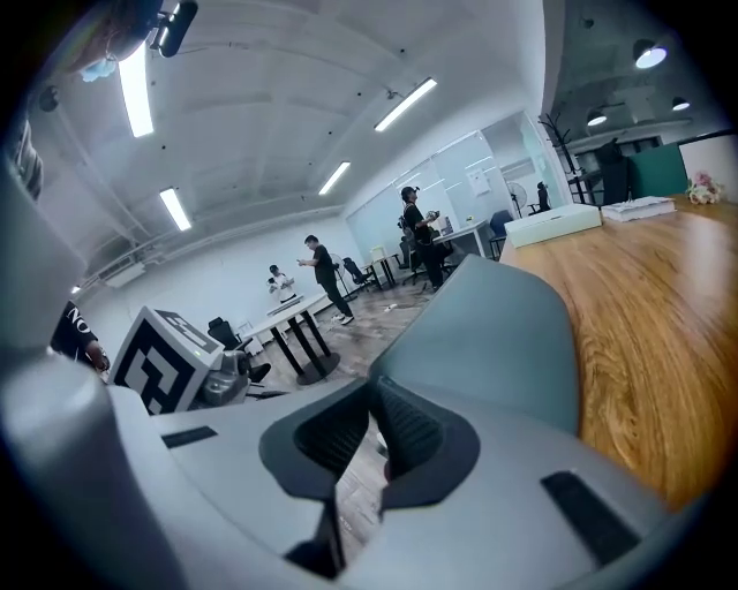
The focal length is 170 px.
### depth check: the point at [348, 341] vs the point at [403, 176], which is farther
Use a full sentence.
Between the point at [348, 341] and the point at [403, 176], the more distant from the lens is the point at [403, 176].

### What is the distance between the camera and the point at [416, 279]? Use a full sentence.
Seen from the camera, the point at [416, 279] lies at a depth of 12.9 feet.

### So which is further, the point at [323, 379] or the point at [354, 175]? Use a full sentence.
As for the point at [323, 379] and the point at [354, 175], the farther away is the point at [354, 175].

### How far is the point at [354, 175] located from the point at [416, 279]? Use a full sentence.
The estimated distance from the point at [416, 279] to the point at [354, 175] is 11.1 feet.

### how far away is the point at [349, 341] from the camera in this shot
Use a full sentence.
The z-distance from the camera to the point at [349, 341] is 7.6 feet.

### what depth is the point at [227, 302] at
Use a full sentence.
From where the picture was taken, the point at [227, 302] is about 11.2 feet away.

